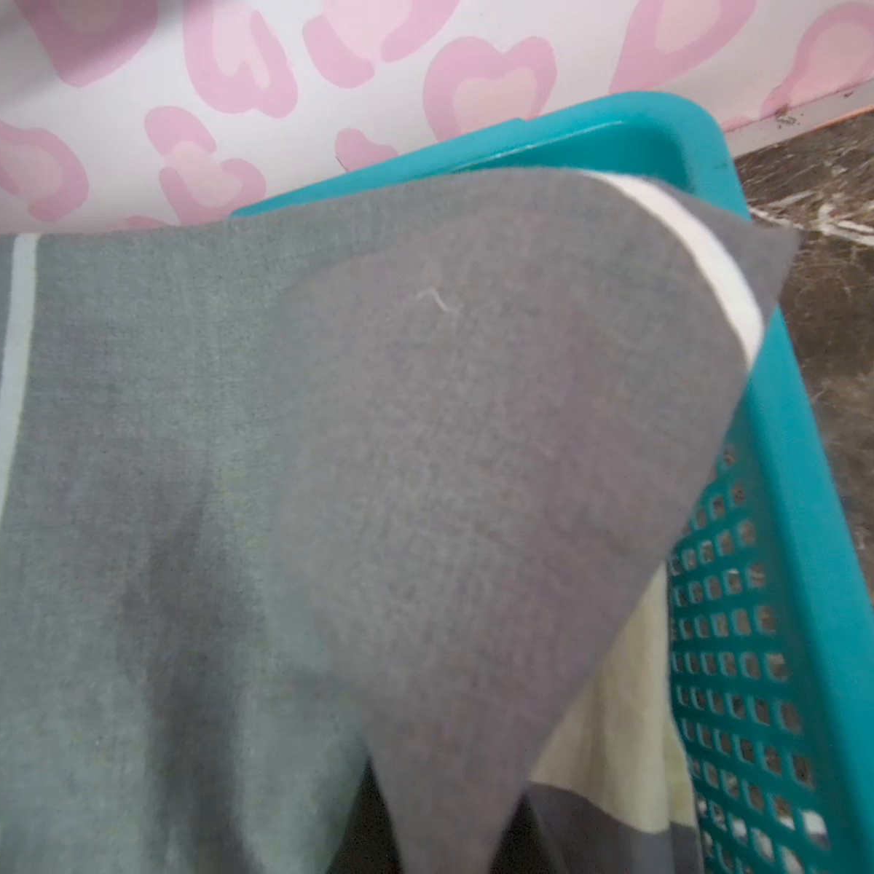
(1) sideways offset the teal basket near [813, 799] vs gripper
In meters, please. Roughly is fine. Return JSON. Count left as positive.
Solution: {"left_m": -0.09}
